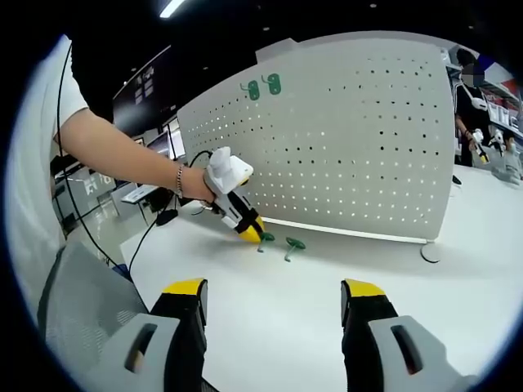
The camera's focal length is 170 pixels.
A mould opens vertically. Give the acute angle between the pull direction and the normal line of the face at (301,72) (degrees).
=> 90 deg
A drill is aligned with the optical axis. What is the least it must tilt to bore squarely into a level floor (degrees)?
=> 69 deg
